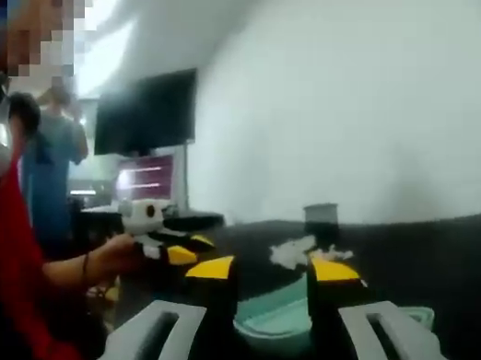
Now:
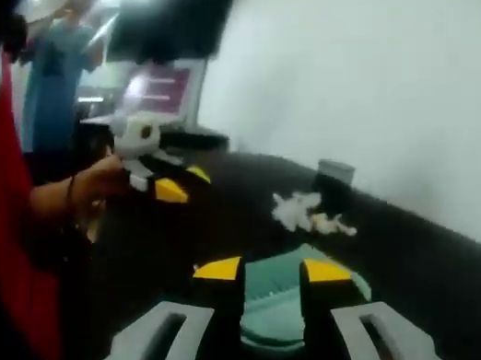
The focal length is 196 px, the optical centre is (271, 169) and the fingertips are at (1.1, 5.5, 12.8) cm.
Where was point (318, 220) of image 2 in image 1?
[315, 255]
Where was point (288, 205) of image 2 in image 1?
[284, 250]
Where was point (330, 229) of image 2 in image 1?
[326, 258]
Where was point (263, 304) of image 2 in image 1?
[271, 316]
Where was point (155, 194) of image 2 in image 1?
[168, 259]
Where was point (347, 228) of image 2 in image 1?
[343, 253]
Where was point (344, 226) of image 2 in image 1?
[339, 252]
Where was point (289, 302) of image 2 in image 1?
[296, 310]
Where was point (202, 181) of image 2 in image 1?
[206, 245]
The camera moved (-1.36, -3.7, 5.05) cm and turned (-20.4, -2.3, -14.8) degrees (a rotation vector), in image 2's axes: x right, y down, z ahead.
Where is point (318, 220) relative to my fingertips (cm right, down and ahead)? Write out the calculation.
Match in image 1: (315, 255)
Lens distortion: too large to triangulate
Depth by eye ≈ 32.8 cm
Right of the camera ≈ 8.2 cm
Down from the camera ≈ 9.1 cm
Offset = (right, down, depth) − fingertips = (8.2, 9.1, 32.8) − (1.1, 5.5, 12.8) = (7.1, 3.6, 20.0) cm
Between the fingers? no
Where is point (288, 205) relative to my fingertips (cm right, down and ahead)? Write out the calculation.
Match in image 1: (284, 250)
Lens distortion: too large to triangulate
Depth by eye ≈ 31.3 cm
Right of the camera ≈ 2.8 cm
Down from the camera ≈ 6.0 cm
Offset = (right, down, depth) − fingertips = (2.8, 6.0, 31.3) − (1.1, 5.5, 12.8) = (1.7, 0.5, 18.5) cm
Between the fingers? no
